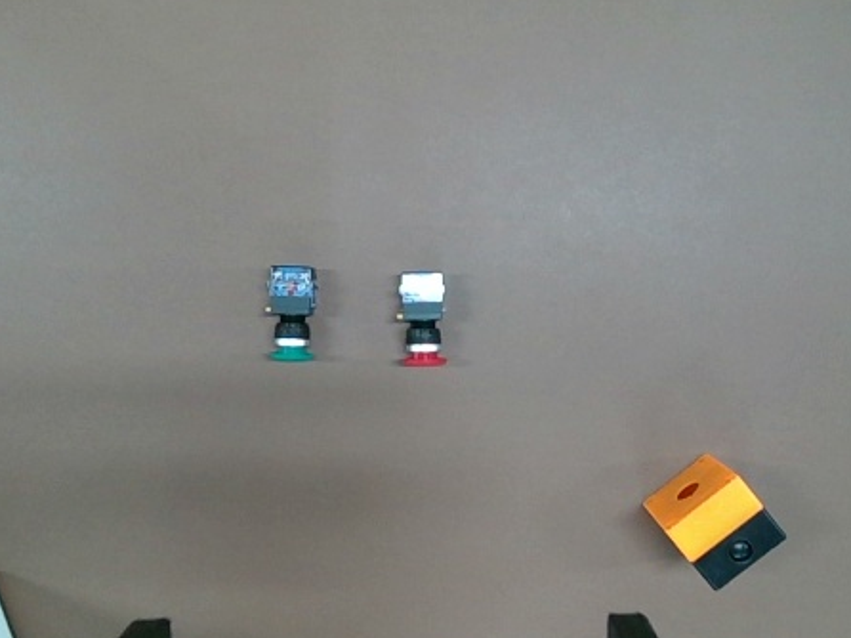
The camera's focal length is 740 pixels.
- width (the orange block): 7.1 cm.
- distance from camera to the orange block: 57.4 cm.
